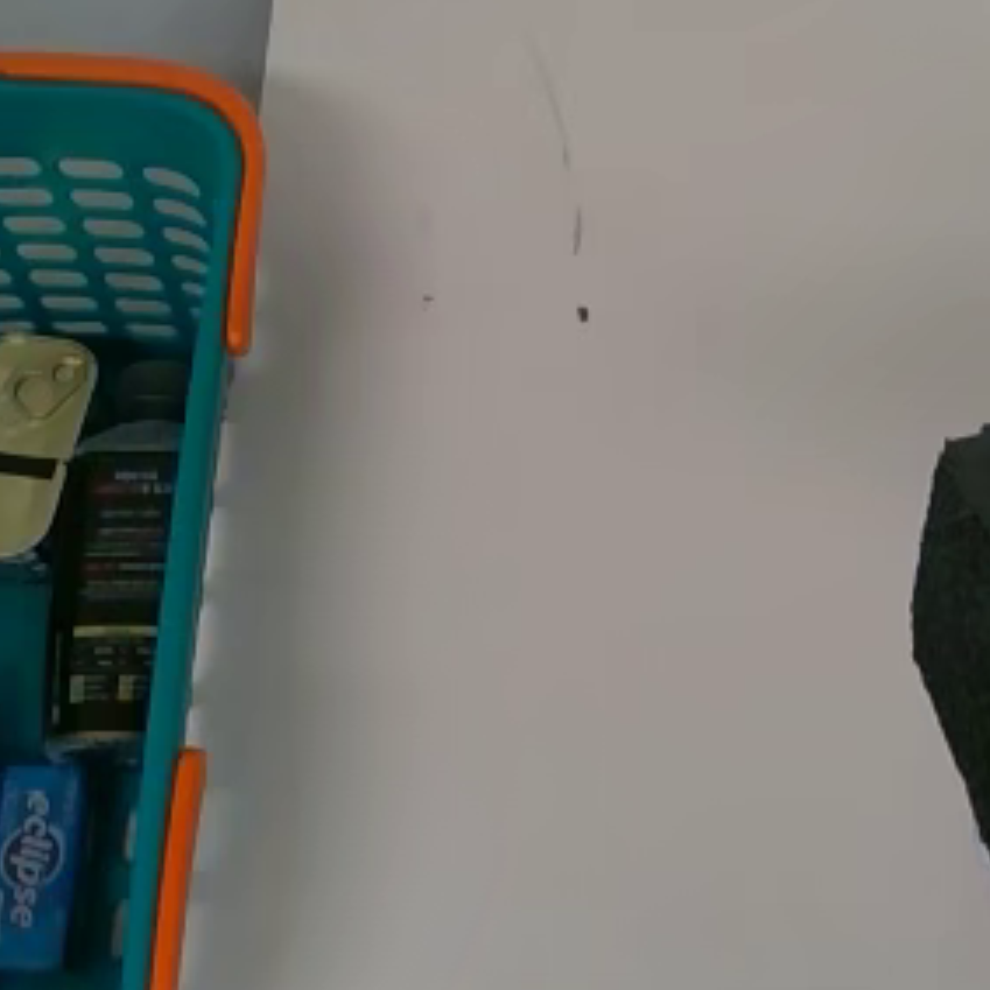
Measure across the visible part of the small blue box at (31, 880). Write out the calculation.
True size ≈ 7.5 cm
Opposite edges: (17, 971), (50, 764)
Size in pixels = √((50 - 17)² + (971 - 764)²) = 210 px
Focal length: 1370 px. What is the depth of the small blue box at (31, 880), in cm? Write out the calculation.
Depth = focal length × true size / size in pixels = 1370 × 7.5 / 210 = 48.9 cm
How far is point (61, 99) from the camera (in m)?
0.506
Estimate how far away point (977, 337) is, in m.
0.503
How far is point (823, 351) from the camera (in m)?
0.500
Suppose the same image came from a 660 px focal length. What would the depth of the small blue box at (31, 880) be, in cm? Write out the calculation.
Depth = focal length × true size / size in pixels = 660 × 7.5 / 210 = 23.6 cm
